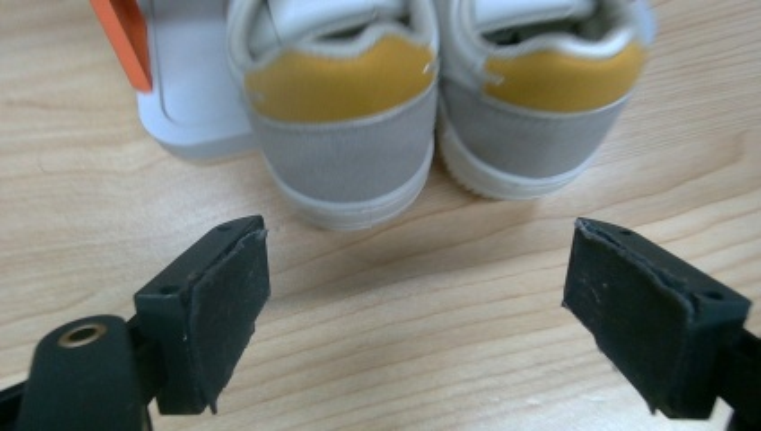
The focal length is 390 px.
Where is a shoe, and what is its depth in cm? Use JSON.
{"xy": [334, 67], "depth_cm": 8.6}
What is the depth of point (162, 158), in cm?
16.9
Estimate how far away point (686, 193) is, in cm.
17.2
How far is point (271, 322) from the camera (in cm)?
14.9
